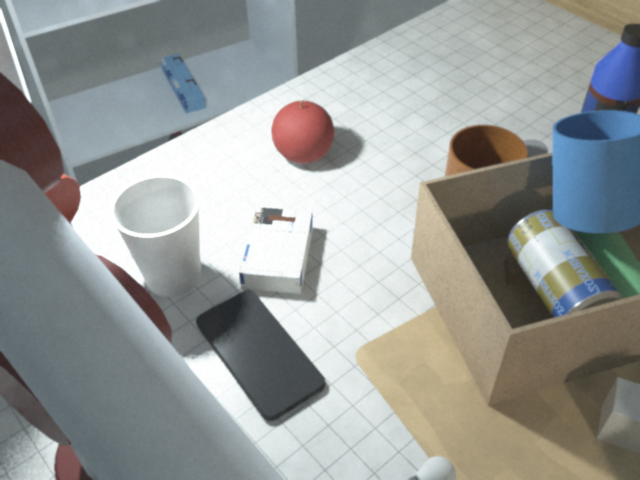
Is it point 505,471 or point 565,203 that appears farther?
point 565,203

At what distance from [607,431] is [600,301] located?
0.392ft

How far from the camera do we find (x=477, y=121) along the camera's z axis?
0.99 m

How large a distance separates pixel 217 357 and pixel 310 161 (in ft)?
0.99

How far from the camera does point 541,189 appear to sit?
0.79 metres

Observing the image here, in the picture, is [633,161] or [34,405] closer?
[34,405]

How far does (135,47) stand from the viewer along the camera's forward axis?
2387 mm

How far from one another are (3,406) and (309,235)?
367 mm

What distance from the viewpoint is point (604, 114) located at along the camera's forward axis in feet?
2.35

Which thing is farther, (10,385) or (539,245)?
(539,245)

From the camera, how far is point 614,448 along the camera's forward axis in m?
0.66

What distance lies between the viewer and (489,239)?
83.2cm

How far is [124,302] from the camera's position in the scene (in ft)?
1.27

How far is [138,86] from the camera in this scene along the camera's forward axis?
5.536ft

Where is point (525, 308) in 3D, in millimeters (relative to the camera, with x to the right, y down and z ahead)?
(222, 74, 765)

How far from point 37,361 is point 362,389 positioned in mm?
398

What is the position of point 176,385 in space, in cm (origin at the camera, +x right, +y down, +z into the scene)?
(-7.4, 7.5, 36.6)

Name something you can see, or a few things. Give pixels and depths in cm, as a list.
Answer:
- mug (597, 171): 66.0 cm
- can (559, 265): 69.7 cm
